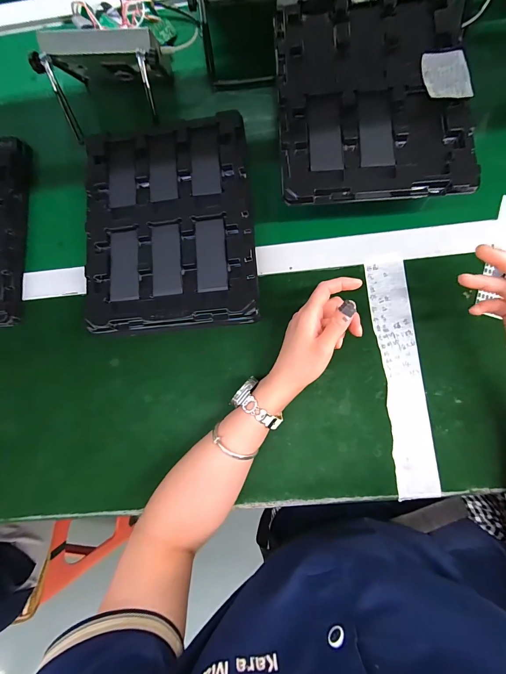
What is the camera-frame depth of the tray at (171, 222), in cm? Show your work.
Edges: (181, 123), (179, 327)
Actual span across the view: about 27.5 cm
Span in the image = sqrt((181 - 179)^2 + (327 - 123)^2) = 204 px
Focal length: about 310 px
Distance = focal length * actual span / span in the image = 310 * 27.5 / 204 = 41.8 cm
